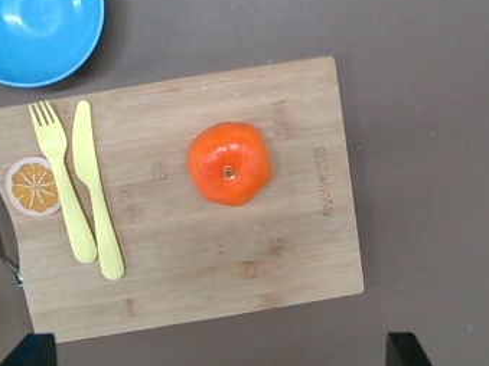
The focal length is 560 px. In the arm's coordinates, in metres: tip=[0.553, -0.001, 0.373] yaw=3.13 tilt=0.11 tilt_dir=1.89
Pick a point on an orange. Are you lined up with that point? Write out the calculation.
Orange: pixel (228, 163)
Where the gripper would land: (232, 137)
Offset right in the image: about -0.004 m
Offset up in the image: about -0.020 m
Image right, in the arm's axes = (cos(yaw), sin(yaw)) = (cos(3.13), sin(3.13)) = (-1.000, 0.012)
Image up, in the arm's axes = (-sin(yaw), cos(yaw)) = (-0.012, -1.000)
Move = offset right * image right + offset up * image up = -0.004 * (-1.000, 0.012) + (-0.020) * (-0.012, -1.000) = (0.004, 0.020) m
Goal = tip + move = (0.553, -0.001) + (0.004, 0.020) = (0.557, 0.019) m
Distance to move = sqrt(0.004^2 + 0.020^2) = 0.02040 m
Lined up (within 0.02 m)? 0.02040 >= 0.02, so no
